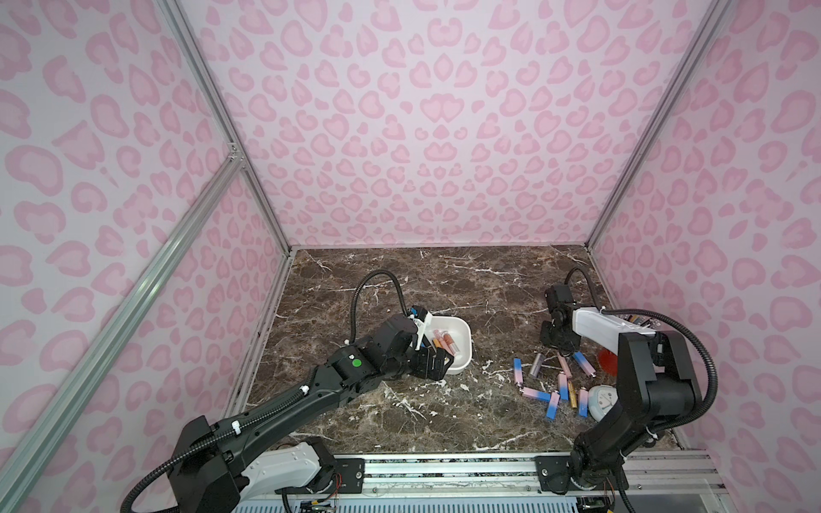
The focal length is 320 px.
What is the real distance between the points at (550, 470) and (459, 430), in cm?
22.5
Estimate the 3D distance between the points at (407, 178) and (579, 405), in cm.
83.5
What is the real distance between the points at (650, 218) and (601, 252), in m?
0.28
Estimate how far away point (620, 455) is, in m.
0.59
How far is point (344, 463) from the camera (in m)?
0.77
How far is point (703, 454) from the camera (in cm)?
78.7
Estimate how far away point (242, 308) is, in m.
1.01
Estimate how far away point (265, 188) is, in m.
1.08
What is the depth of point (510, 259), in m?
1.20
